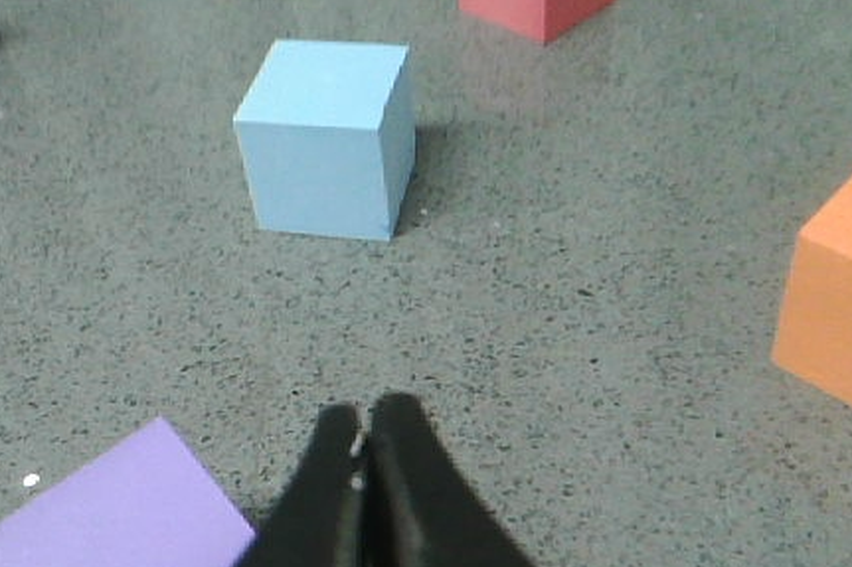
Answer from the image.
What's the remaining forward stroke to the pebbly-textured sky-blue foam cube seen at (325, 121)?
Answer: 27 centimeters
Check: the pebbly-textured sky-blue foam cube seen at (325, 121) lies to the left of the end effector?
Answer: Yep
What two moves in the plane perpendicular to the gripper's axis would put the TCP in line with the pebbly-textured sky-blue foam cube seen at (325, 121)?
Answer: Left 2 centimeters and down 3 centimeters
